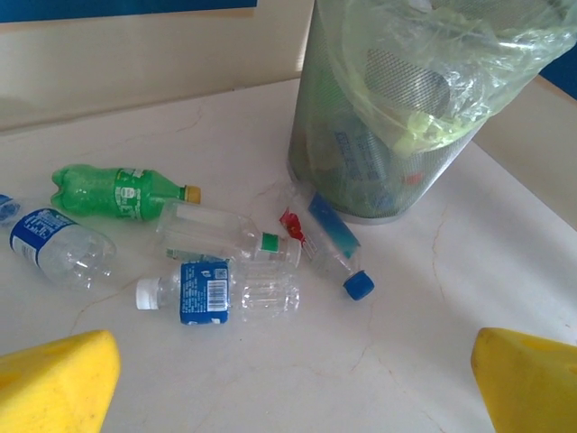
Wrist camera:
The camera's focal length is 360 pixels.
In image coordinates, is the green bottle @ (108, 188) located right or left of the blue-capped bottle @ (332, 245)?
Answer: left
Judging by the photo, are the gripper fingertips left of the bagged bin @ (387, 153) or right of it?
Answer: left
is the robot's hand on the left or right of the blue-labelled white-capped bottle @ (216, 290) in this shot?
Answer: right
